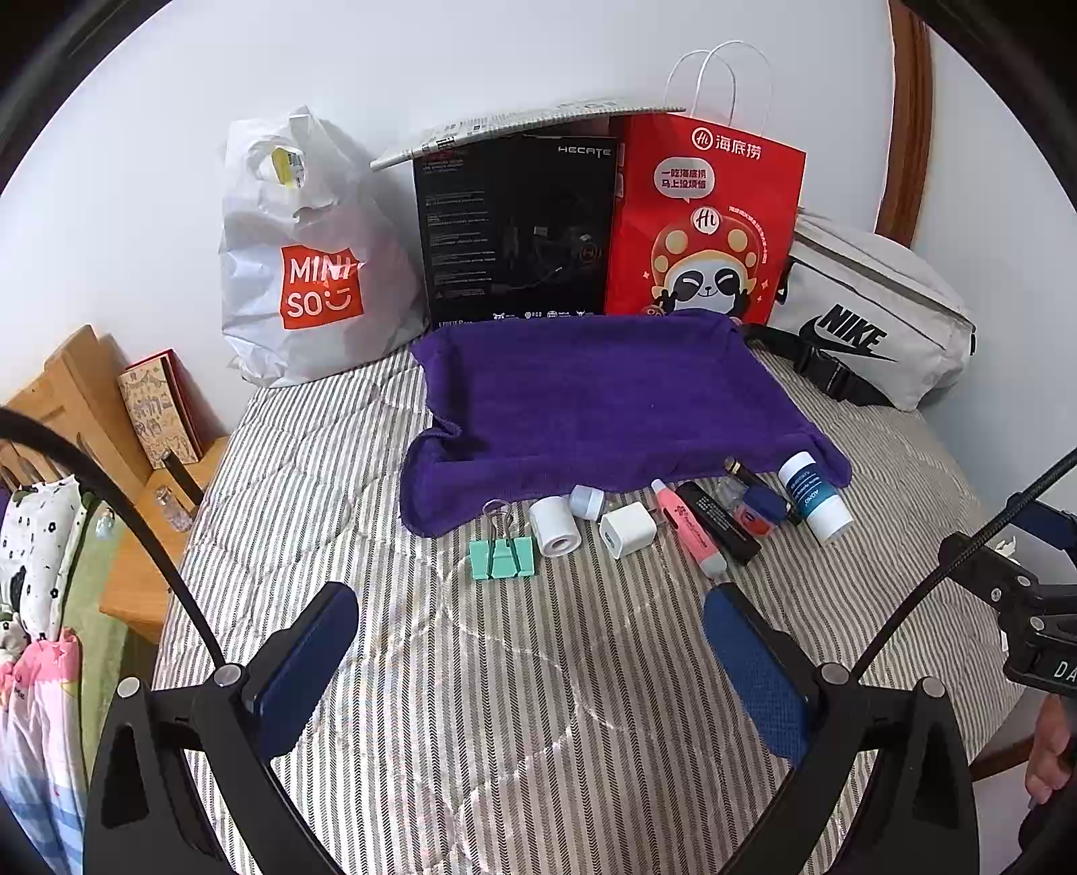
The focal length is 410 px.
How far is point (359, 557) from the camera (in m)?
0.276
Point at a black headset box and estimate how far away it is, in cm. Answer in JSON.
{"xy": [513, 214], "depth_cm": 37.4}
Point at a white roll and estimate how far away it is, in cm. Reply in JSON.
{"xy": [555, 530], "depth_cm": 26.4}
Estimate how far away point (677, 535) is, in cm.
28.8
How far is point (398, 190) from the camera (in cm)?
37.7
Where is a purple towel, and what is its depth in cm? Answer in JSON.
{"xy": [540, 408], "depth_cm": 37.4}
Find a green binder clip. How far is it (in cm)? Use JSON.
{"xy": [499, 557], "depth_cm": 26.7}
